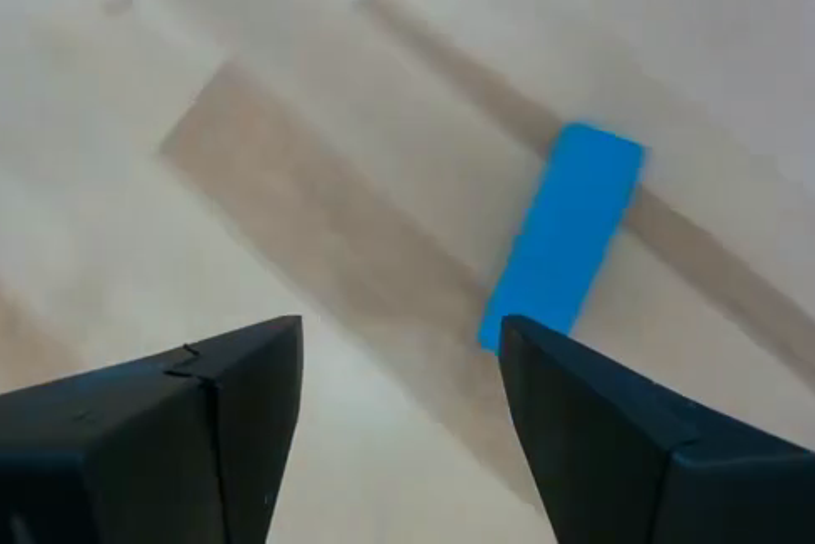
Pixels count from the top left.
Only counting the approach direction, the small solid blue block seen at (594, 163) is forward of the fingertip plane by 6.7 centimeters.
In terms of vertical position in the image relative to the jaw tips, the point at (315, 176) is further up.
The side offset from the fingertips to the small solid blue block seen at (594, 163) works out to 6.3 centimeters right.
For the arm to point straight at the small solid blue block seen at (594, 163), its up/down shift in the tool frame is 2.3 centimeters up.
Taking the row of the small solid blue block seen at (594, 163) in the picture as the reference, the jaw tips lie below it.
